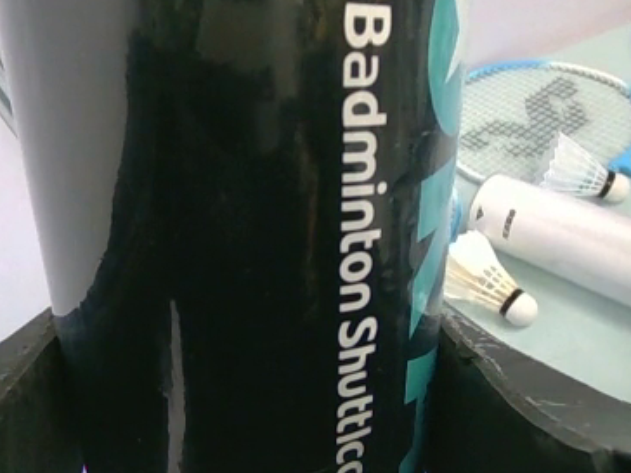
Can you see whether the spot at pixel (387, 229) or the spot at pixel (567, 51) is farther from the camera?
The spot at pixel (567, 51) is further away.
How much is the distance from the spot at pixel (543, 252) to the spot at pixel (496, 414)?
49.9 centimetres
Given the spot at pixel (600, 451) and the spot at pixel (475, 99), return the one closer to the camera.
That's the spot at pixel (600, 451).
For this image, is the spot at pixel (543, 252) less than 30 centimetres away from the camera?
No.
